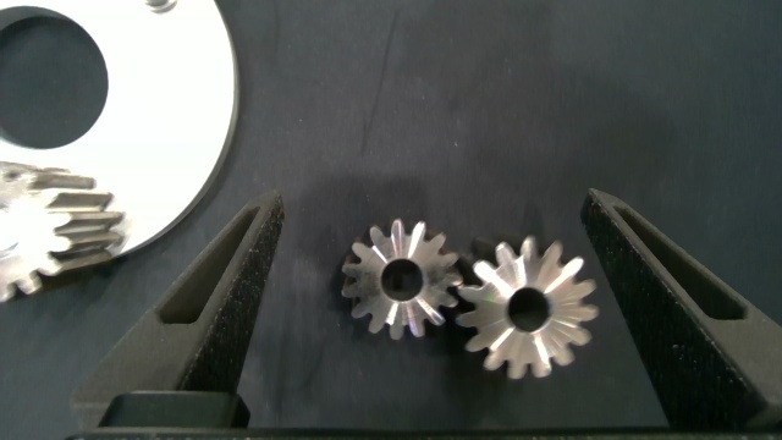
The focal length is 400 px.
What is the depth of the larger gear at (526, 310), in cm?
14.0
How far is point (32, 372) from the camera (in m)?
0.155
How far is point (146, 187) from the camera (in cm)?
14.8
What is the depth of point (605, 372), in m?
0.173
